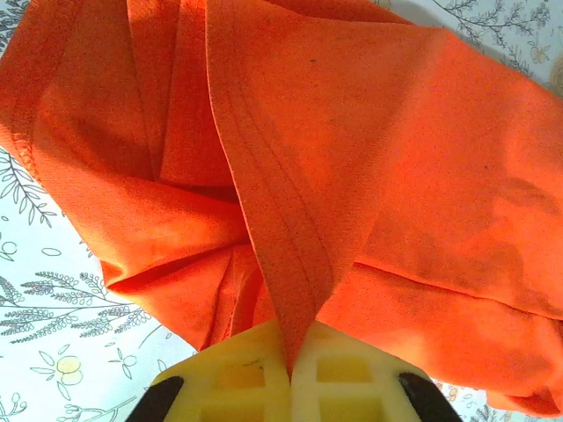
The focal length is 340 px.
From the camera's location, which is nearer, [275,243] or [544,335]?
[275,243]

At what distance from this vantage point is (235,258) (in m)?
0.18

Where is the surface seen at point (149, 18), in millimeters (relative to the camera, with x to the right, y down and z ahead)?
(-65, -93, 162)

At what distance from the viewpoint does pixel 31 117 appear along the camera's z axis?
144 mm

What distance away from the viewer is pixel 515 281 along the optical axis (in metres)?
0.26

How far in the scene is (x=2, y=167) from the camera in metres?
0.15

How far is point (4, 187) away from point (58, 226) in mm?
27

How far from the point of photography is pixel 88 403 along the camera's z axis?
0.18 metres

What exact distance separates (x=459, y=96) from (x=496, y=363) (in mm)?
217

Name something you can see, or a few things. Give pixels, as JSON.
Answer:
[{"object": "shirt", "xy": [396, 158]}]

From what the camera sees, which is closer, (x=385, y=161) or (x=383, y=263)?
(x=385, y=161)

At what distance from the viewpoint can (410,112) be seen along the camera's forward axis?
20.7cm

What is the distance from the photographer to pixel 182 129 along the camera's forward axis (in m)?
0.17

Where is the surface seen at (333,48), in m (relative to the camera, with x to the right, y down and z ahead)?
(0.028, -0.094, 0.197)

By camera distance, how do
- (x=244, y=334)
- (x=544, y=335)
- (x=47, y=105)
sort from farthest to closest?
(x=544, y=335) > (x=47, y=105) > (x=244, y=334)

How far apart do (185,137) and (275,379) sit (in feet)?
0.45

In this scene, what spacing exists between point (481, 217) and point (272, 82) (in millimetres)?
180

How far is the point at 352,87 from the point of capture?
196 mm
